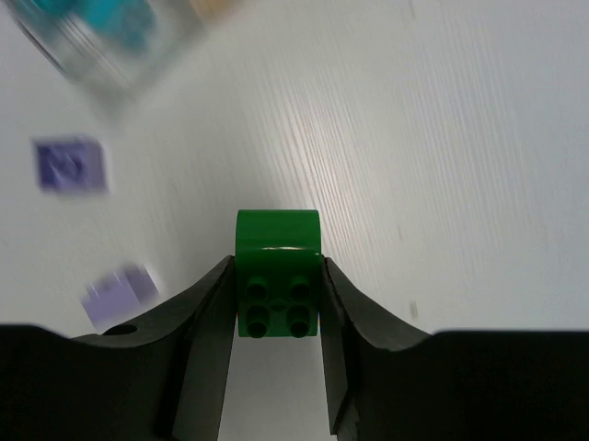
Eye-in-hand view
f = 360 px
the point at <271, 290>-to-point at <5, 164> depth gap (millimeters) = 105
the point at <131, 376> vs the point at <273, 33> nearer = point at <131, 376>
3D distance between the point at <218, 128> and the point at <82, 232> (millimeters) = 116
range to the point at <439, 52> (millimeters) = 241
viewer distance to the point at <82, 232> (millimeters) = 242
